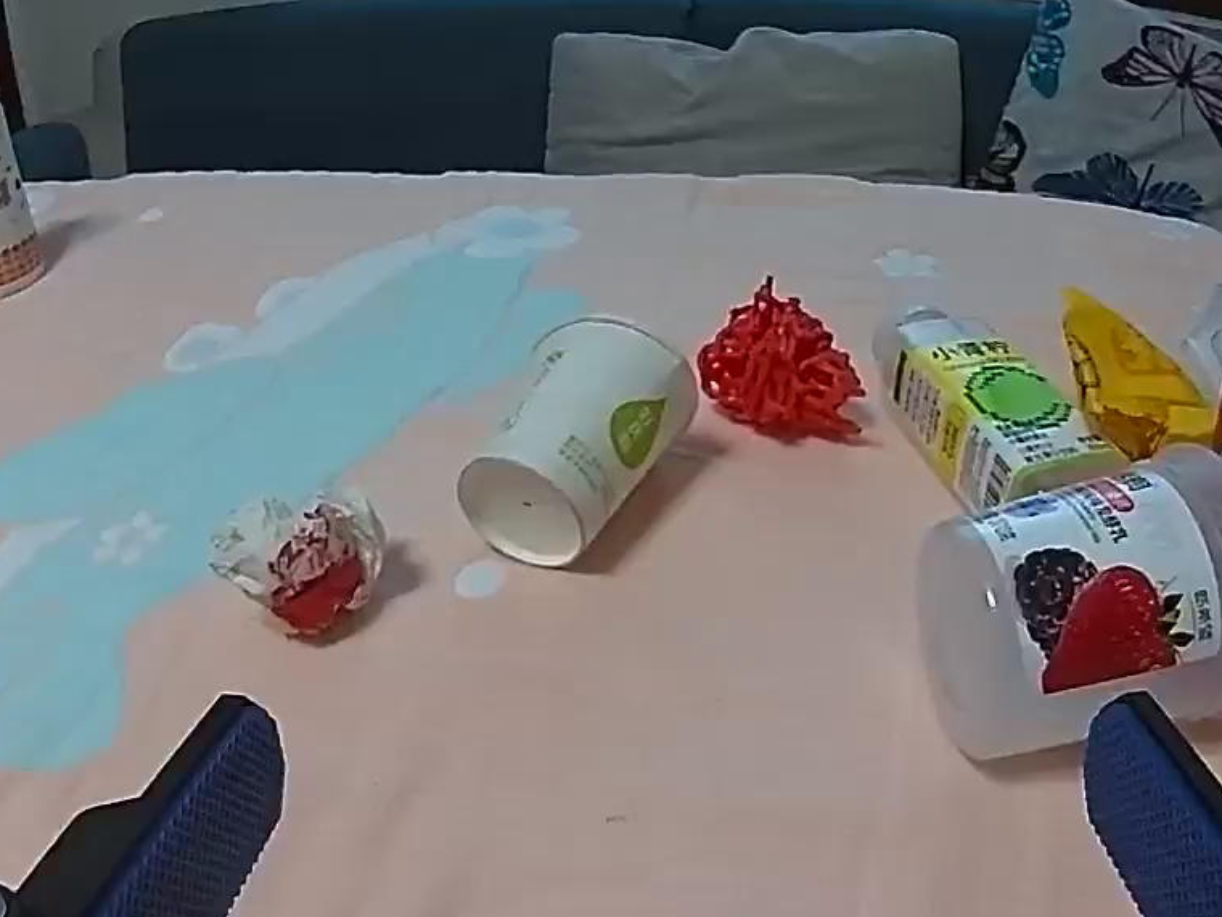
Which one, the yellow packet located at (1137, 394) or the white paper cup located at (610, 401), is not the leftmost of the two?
The yellow packet.
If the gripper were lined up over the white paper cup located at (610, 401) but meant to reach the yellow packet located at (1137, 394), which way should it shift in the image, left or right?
Right.
